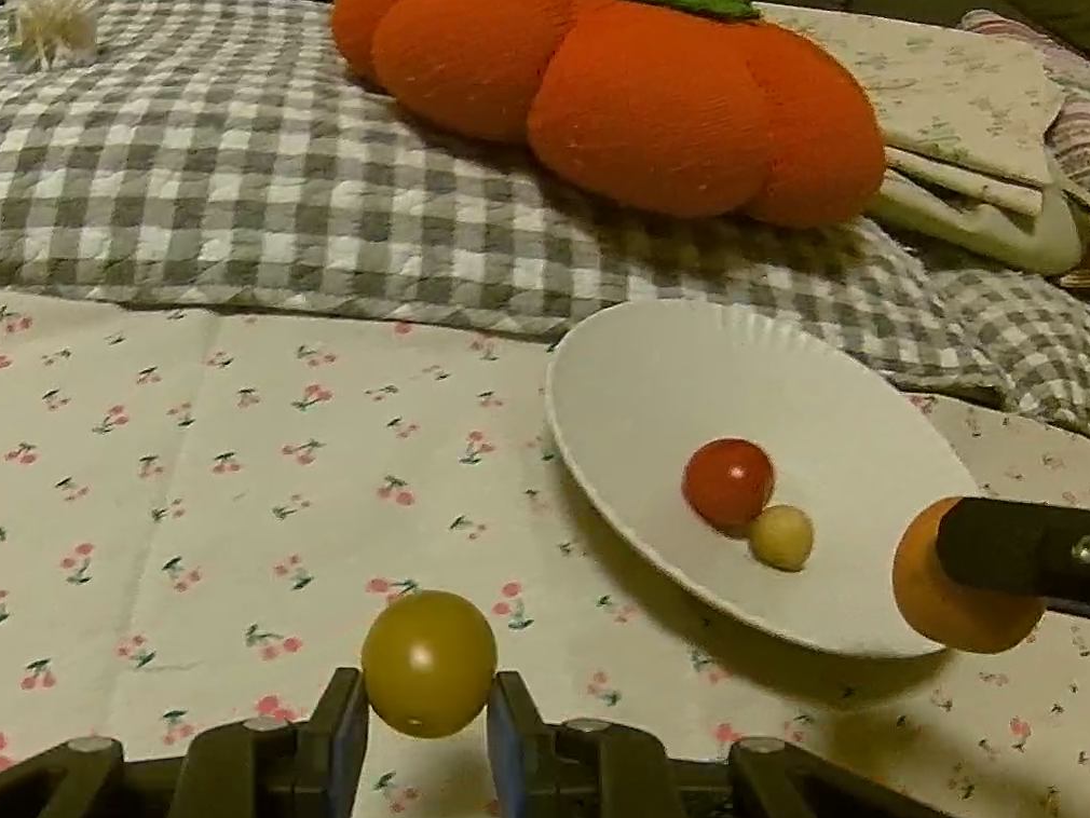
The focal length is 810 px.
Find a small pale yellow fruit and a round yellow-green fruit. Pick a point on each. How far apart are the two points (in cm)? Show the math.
Small pale yellow fruit: at (780, 536), depth ~ 29.4 cm
Round yellow-green fruit: at (427, 677), depth ~ 14.4 cm
Offset in the image plane ~ 13.9 cm
Depth offset = 29.4 - 14.4 = 15.0 cm
Total distance = sqrt(offset in the image plane**2 + depth offset**2) = sqrt(13.9**2 + 15.0**2) = 20.5 cm
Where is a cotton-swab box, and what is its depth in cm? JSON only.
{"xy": [50, 18], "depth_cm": 43.9}
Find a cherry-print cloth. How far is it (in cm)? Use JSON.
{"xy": [114, 531], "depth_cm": 27.3}
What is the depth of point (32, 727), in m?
0.215
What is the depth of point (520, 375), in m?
0.370
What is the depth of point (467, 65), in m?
0.362
